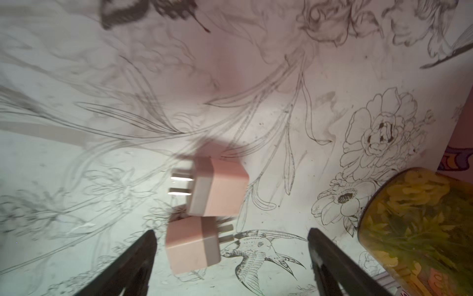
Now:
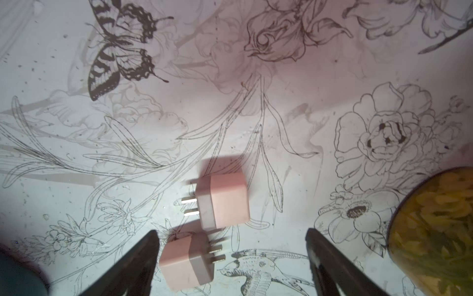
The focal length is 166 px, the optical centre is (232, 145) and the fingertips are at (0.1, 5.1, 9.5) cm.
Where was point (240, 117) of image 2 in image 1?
[275, 92]
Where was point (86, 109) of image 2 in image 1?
[92, 39]
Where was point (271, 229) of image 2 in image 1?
[276, 211]
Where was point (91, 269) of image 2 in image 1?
[60, 255]
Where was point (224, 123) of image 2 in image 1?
[258, 96]
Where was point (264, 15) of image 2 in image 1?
out of view
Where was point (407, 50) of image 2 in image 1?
[414, 63]
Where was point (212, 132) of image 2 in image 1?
[245, 104]
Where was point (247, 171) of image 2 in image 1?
[269, 151]
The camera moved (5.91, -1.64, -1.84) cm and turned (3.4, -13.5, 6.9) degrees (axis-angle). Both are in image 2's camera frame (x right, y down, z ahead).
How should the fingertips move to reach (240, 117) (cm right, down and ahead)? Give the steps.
In image 1: (275, 92)
Lens distortion: small
Corrected for the turn = (275, 92) rotated by (-3.4, 13.5, -6.9) degrees = (312, 91)
Parallax in x = 312 - 240 = 72 px
Pixels from centre = 312 - 232 = 80 px
Depth = (focal length * move right - pixels from centre * move ahead) / parallax = (166 * 5.91 - 80 * (-1.84)) / 72 = (981.06 - (-147.2)) / 72 = 1128.26 / 72 = 15.7 cm
Right of the camera: about 0.7 cm
Down from the camera: about -2.5 cm
From the fingertips = (right, down, depth) - fingertips = (0.7, -2.5, 15.7) - (0.1, 5.1, 9.5) = (0.6, -7.6, 6.2) cm
Between the fingers? no
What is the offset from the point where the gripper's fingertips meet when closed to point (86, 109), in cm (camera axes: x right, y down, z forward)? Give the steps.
In image 1: (92, 39)
Lens distortion: small
Corrected for the turn = (92, 39) rotated by (-3.4, 13.5, -6.9) degrees = (143, 79)
Parallax in x = 143 - 86 = 57 px
Pixels from centre = 143 - 232 = -89 px
Depth = (focal length * move right - pixels from centre * move ahead) / parallax = (166 * 5.91 - (-89) * (-1.84)) / 57 = (981.06 - 163.76) / 57 = 817.3 / 57 = 14.3 cm
Right of the camera: about -12.6 cm
Down from the camera: about -2.9 cm
From the fingertips = (right, down, depth) - fingertips = (-12.6, -2.9, 14.3) - (0.1, 5.1, 9.5) = (-12.7, -8.0, 4.8) cm
Between the fingers? no
